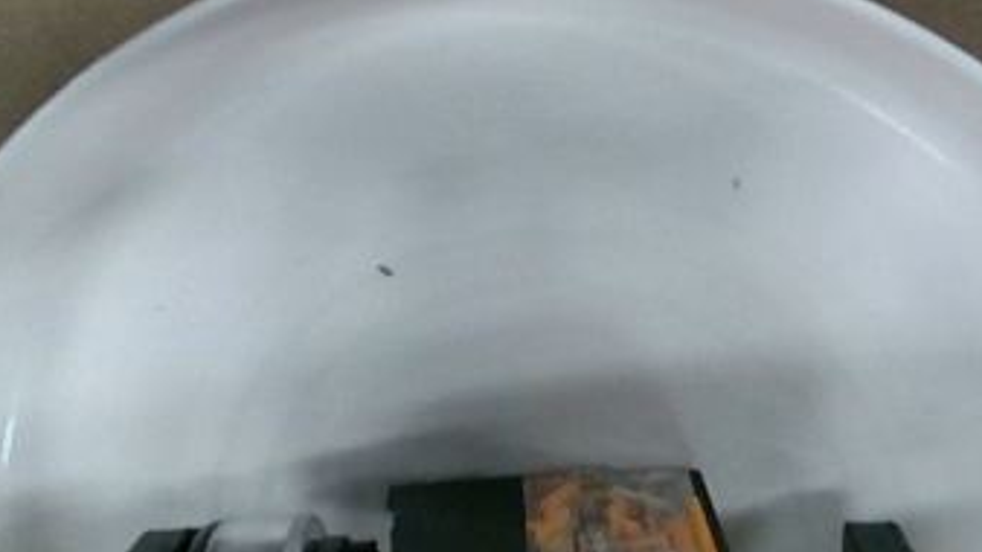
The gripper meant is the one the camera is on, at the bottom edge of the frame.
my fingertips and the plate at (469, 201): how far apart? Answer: My estimate: 5.4 centimetres.
